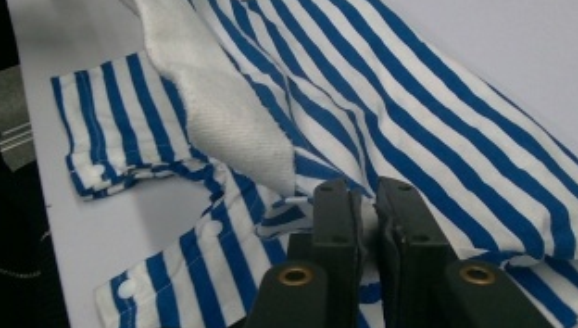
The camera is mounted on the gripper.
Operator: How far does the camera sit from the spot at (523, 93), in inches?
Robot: 9.0 in
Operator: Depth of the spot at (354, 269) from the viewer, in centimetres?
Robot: 7.6 cm
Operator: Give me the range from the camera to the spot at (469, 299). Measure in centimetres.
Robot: 6.0 cm
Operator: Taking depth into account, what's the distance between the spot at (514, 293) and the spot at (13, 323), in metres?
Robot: 0.242 m
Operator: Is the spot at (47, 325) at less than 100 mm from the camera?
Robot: No
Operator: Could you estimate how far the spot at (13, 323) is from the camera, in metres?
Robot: 0.215 m
